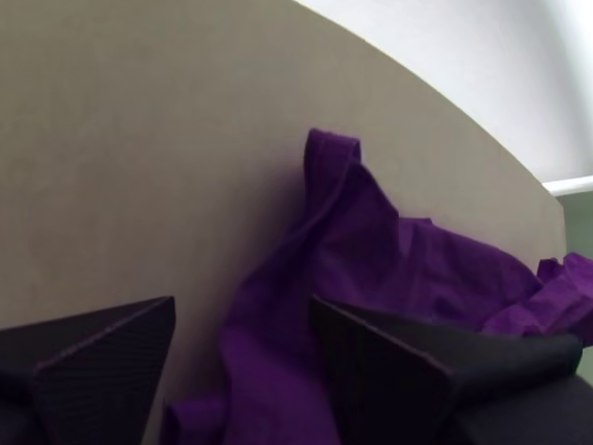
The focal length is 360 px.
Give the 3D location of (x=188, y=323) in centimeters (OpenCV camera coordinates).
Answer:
(-4.6, 4.4, 14.8)

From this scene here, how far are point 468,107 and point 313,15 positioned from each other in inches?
15.24

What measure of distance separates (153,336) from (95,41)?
13.2cm

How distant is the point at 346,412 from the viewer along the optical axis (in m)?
0.078

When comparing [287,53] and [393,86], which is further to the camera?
[393,86]

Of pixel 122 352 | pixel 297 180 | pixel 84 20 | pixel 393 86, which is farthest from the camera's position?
pixel 393 86

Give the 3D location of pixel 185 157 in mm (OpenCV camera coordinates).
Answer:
(-49, -29, 154)

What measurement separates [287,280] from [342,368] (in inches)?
2.55

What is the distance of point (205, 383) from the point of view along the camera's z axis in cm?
15.0

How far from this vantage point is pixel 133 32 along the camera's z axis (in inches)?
5.52

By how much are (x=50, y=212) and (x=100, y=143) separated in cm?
3.6

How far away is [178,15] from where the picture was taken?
6.15 inches

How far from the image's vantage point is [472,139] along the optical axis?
1.194 feet

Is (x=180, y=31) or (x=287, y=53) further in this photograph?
(x=287, y=53)

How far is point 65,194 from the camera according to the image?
4.70 inches

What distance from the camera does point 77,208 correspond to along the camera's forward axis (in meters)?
0.122

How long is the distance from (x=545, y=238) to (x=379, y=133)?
0.565 metres

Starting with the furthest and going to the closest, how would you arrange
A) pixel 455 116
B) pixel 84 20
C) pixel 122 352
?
pixel 455 116
pixel 84 20
pixel 122 352

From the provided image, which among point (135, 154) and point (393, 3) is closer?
point (135, 154)

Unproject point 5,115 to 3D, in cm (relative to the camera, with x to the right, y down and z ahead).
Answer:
(-11.3, -4.3, 10.4)

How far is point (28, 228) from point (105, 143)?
48 mm

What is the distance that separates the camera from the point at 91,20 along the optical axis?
0.418 ft

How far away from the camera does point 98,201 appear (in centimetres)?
12.8
